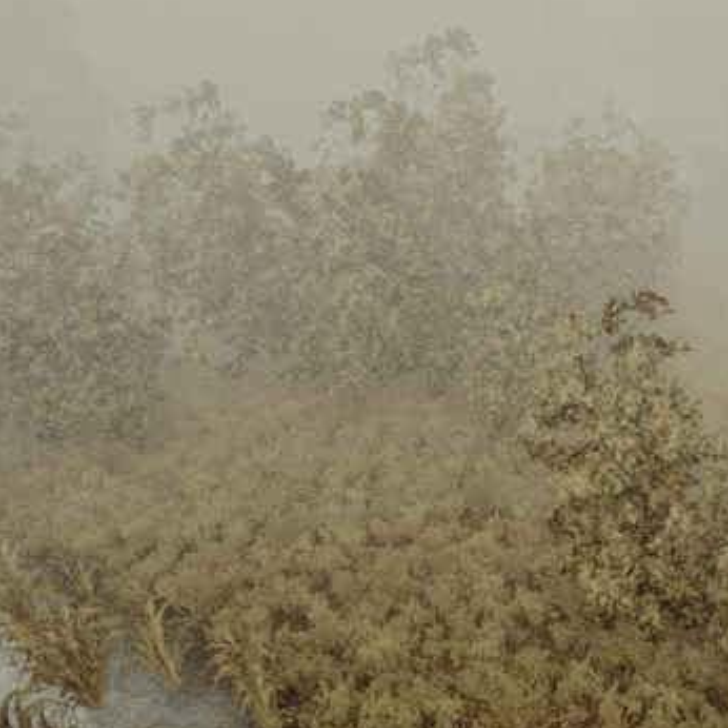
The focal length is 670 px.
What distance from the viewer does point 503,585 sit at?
9867 millimetres

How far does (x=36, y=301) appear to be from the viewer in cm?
1597

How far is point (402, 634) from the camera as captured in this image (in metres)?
8.66

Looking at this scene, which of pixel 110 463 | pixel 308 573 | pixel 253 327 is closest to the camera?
pixel 308 573

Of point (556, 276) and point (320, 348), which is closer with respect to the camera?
point (556, 276)

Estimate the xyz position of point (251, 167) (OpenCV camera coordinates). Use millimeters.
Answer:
(-2464, -4510, 16072)

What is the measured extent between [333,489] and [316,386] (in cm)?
517

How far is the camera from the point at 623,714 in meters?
7.49

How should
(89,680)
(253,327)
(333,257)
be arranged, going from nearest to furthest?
1. (89,680)
2. (333,257)
3. (253,327)

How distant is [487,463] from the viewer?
40.3ft

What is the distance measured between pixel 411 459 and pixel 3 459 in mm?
9346

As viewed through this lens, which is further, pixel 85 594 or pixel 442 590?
pixel 85 594

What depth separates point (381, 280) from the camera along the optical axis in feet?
46.0

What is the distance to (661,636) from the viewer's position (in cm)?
832

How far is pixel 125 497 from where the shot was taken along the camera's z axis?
1416 centimetres

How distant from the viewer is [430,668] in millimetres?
8774

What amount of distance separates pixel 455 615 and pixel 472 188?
9.90 m

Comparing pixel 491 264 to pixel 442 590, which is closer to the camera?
pixel 442 590

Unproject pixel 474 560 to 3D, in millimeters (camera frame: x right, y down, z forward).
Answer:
(1729, 3019, 10163)

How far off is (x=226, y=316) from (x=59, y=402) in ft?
13.2

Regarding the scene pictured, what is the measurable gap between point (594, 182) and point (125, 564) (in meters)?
13.9

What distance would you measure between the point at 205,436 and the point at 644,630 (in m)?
10.8

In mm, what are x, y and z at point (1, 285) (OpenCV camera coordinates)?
(-8237, -1825, 17153)
